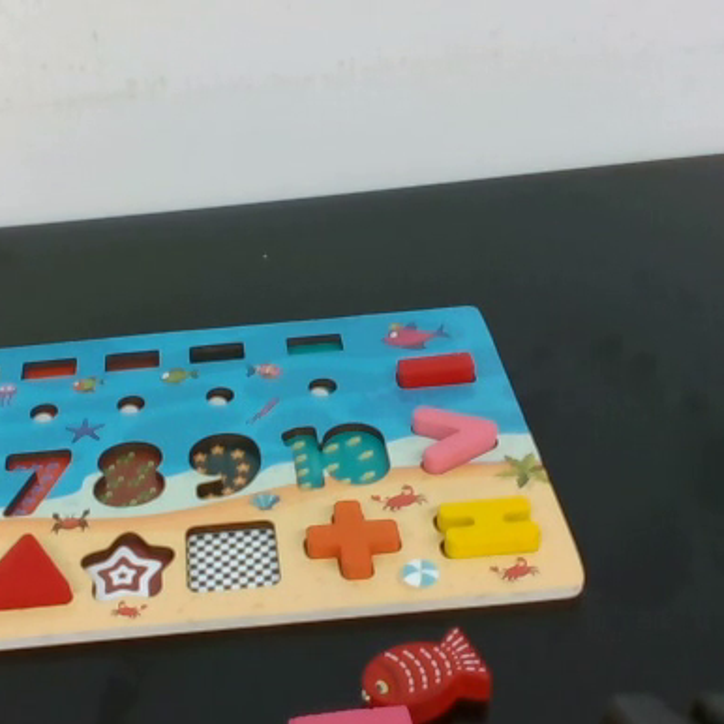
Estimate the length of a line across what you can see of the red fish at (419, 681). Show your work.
True span ≈ 4.5 cm
Edges: (367, 701), (481, 659)
Span in pixels = √((481 − 367)² + (701 − 659)²) = 121 px
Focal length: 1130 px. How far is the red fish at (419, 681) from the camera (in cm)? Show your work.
Depth = focal length × true span ÷ span in pixels = 1130 × 4.5 ÷ 121 = 42.0 cm
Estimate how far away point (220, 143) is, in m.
0.646
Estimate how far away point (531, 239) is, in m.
0.624
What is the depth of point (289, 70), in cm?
62.2
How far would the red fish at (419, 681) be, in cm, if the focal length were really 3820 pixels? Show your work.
Depth = focal length × true span ÷ span in pixels = 3820 × 4.5 ÷ 121 = 142.1 cm
